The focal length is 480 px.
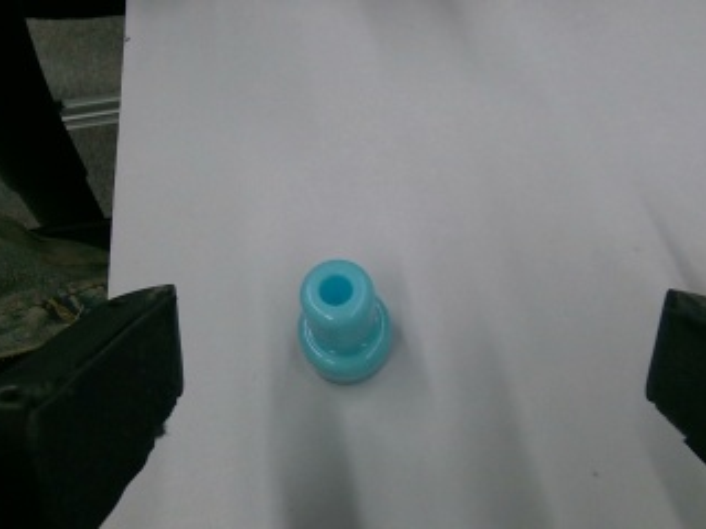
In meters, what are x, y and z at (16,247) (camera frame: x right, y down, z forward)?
(-0.191, -0.009, 0.276)

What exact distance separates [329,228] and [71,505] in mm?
118

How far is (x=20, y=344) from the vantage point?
0.206 metres

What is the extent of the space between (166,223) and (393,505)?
119 mm

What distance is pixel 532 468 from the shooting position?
0.128 meters

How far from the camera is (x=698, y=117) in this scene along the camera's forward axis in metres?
0.180

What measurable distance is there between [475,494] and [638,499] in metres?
0.042

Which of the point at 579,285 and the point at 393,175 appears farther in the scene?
the point at 393,175

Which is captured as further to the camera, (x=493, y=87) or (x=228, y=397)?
(x=493, y=87)

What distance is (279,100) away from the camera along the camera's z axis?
197 mm

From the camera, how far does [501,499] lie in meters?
0.125

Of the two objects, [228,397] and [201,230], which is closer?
[228,397]

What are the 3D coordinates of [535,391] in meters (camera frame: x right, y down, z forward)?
(0.053, 0.037, 0.137)

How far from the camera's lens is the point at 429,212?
0.549 feet

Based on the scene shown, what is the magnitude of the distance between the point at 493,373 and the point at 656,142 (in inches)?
4.43

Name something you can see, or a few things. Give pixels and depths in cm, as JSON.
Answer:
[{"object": "wider flange", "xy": [343, 322], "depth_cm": 11.1}]

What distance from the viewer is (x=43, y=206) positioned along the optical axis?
1.372ft

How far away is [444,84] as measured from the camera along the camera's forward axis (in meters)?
0.196
